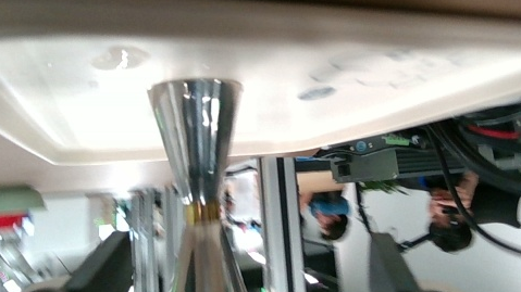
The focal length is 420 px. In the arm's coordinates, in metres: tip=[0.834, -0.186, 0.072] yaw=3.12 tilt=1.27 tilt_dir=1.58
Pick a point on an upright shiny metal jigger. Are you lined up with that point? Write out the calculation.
Upright shiny metal jigger: pixel (196, 150)
Where the gripper would land, going straight down: (251, 259)
Gap right in the picture ≈ -0.018 m
Gap up in the picture ≈ 0.003 m
Picture right, in the arm's axes = (cos(yaw), sin(yaw)) = (cos(3.12), sin(3.12)) = (-1.000, 0.022)
Picture up, in the arm's axes = (-sin(yaw), cos(yaw)) = (-0.022, -1.000)
Move = gap right × picture right + gap up × picture up = -0.018 × (-1.000, 0.022) + 0.003 × (-0.022, -1.000) = (0.018, -0.003) m
Goal = tip + move = (0.834, -0.186) + (0.018, -0.003) = (0.852, -0.189) m
Length of the move = √(0.018² + (-0.003)²) = 0.018 m
Lined up (within 0.02 m)? 0.018 < 0.02, so yes
